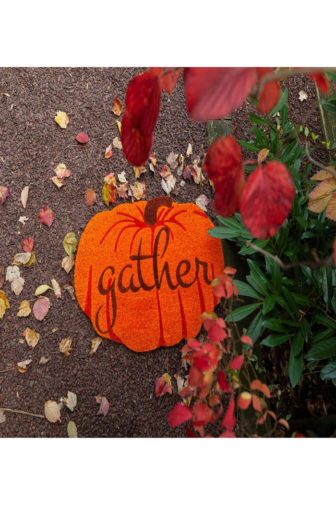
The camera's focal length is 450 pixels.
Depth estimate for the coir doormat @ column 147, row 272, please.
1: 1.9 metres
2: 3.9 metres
1: 1.9 metres
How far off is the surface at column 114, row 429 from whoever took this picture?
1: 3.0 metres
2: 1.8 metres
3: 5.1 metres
2: 1.8 metres
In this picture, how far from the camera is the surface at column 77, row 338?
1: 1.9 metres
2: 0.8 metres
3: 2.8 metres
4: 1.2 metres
1: 1.9 metres
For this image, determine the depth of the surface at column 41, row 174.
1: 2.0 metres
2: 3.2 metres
1: 2.0 metres
